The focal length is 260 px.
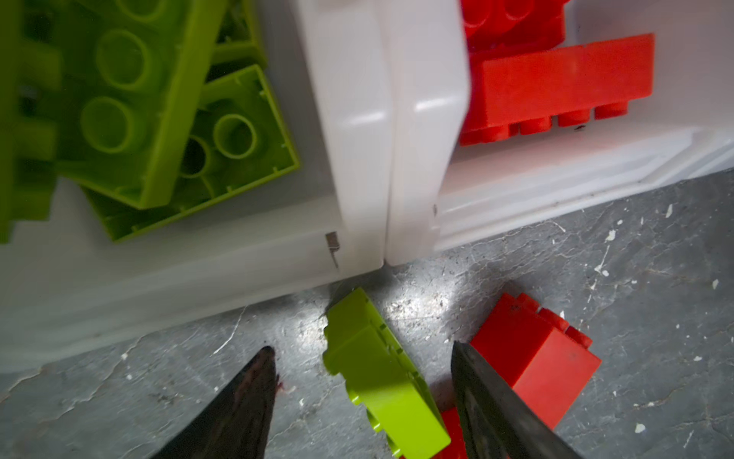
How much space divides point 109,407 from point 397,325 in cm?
13.7

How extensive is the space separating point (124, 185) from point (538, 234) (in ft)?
0.56

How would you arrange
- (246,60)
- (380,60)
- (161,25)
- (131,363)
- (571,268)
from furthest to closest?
(571,268) → (131,363) → (246,60) → (161,25) → (380,60)

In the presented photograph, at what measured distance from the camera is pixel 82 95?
64mm

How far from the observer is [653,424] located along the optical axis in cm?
17.2

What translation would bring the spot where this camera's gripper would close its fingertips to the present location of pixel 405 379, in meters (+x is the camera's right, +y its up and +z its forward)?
(0.015, -0.008, 0.005)

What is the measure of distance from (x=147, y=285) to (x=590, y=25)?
0.586 ft

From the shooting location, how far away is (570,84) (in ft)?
0.27

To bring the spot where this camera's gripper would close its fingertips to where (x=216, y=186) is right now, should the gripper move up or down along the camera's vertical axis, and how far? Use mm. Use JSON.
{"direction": "up", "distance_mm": 61}

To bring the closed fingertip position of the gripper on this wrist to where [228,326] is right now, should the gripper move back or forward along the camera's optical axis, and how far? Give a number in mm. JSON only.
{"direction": "forward", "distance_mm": 23}

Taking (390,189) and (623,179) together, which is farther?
(623,179)

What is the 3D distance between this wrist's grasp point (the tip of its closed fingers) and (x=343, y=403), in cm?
5.6

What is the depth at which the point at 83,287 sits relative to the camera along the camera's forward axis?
6.6 cm

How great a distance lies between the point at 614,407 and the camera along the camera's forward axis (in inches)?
6.47

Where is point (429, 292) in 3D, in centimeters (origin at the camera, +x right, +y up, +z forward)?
(3.2, -3.4, 13.0)

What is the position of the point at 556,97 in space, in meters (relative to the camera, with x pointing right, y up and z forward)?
(0.062, 0.038, 0.084)

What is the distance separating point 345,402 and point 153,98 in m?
0.14

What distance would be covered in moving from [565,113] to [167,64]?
12.1 centimetres

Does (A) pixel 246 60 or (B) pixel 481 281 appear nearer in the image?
(A) pixel 246 60

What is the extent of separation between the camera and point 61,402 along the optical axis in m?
0.11

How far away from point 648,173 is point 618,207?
0.214 feet

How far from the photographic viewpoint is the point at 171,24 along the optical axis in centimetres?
6.2

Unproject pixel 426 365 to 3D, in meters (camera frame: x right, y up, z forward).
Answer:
(0.032, -0.072, 0.137)

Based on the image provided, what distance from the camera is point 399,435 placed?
0.10m

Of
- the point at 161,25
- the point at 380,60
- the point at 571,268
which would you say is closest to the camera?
the point at 380,60

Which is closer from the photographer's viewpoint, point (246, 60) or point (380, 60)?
point (380, 60)

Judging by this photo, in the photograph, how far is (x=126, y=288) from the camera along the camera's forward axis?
6.7cm
